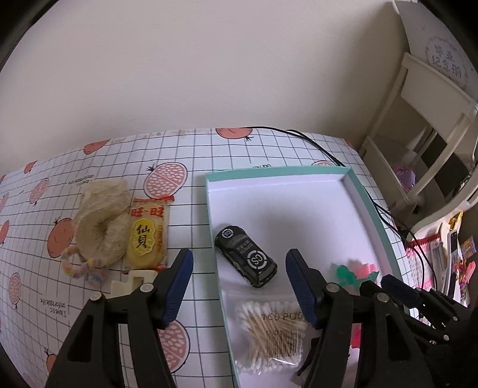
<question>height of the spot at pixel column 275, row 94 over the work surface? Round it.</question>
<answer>6 centimetres</answer>
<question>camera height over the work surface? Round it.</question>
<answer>19 centimetres</answer>
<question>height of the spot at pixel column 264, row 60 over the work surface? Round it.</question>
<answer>13 centimetres</answer>
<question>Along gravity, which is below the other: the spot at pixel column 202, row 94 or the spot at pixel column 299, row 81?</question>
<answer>the spot at pixel column 202, row 94</answer>
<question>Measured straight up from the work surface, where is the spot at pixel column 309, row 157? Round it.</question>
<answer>0 centimetres</answer>
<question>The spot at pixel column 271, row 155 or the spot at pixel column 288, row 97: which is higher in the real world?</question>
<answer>the spot at pixel column 288, row 97</answer>
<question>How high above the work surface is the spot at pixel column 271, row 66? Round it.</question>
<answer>12 centimetres</answer>
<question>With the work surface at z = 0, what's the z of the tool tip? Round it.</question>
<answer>7 centimetres</answer>
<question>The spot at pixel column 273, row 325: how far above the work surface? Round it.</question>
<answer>3 centimetres</answer>
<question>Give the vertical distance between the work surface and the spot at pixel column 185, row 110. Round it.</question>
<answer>2 centimetres</answer>
